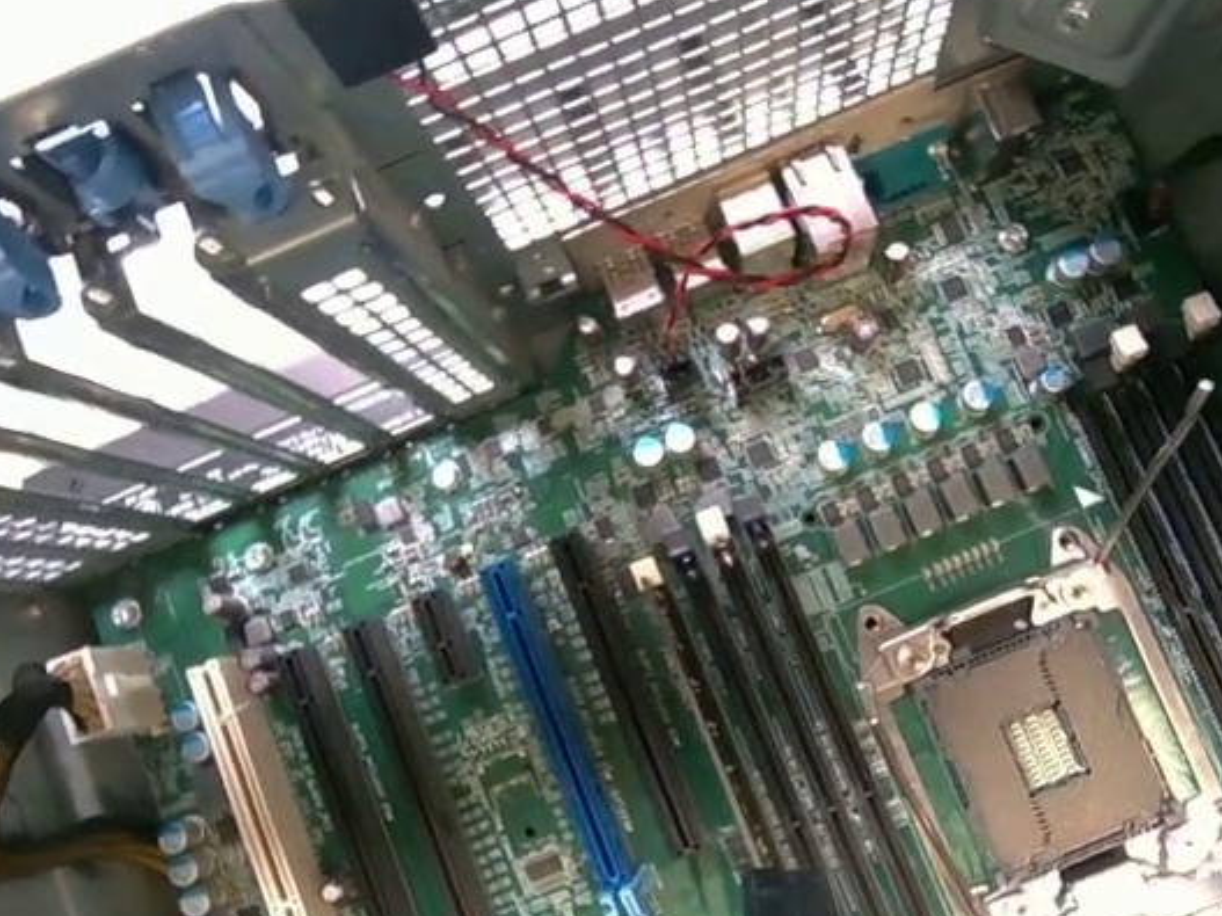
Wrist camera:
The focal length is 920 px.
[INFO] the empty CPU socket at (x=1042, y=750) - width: 4.9 centimetres
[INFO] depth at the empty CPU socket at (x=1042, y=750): 24.0 centimetres
